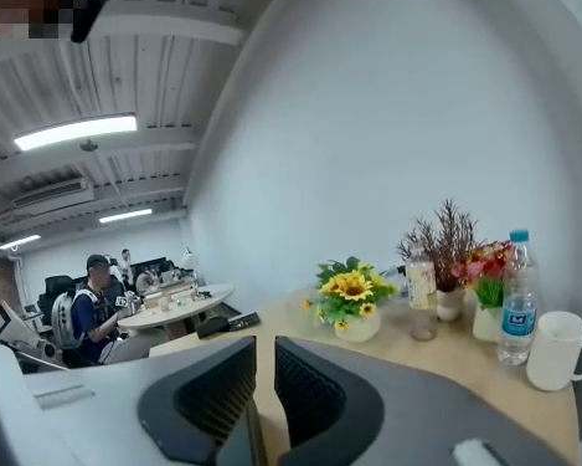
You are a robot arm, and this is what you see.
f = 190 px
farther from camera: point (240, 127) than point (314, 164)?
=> Yes.
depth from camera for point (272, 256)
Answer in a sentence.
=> From where the picture was taken, point (272, 256) is about 1.68 m away.
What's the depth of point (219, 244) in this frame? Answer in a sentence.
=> Point (219, 244) lies at roughly 2.78 m from the camera.
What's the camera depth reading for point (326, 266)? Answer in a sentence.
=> Point (326, 266) appears at a camera distance of 0.79 m.
